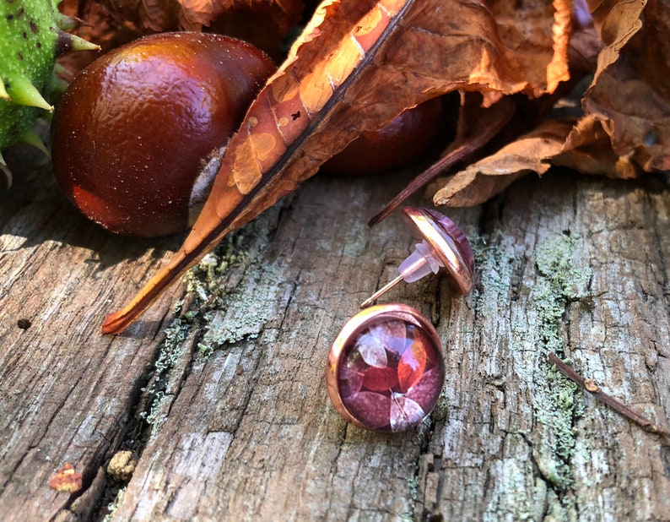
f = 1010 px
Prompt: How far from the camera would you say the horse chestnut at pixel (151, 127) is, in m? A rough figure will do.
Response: 0.13 m from the camera.

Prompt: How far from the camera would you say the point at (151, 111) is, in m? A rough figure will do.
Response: 0.13 m from the camera.

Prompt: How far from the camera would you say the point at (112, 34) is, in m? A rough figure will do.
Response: 0.15 m from the camera.

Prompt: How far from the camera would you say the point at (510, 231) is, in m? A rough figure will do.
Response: 0.14 m from the camera.

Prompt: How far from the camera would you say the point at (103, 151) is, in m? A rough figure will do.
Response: 0.13 m from the camera.

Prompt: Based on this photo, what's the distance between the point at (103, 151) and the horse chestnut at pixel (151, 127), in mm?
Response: Roughly 7 mm in a straight line.

